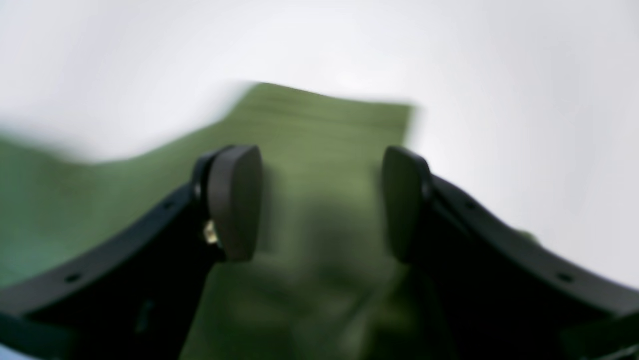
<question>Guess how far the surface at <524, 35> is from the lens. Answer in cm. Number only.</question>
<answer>16.8</answer>
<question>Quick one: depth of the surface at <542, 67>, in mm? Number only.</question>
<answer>164</answer>
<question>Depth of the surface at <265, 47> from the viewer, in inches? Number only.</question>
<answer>7.3</answer>
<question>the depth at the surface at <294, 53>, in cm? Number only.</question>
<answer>18.2</answer>
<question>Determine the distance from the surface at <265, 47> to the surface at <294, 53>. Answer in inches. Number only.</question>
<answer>0.8</answer>
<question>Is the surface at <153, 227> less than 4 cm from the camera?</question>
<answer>no</answer>
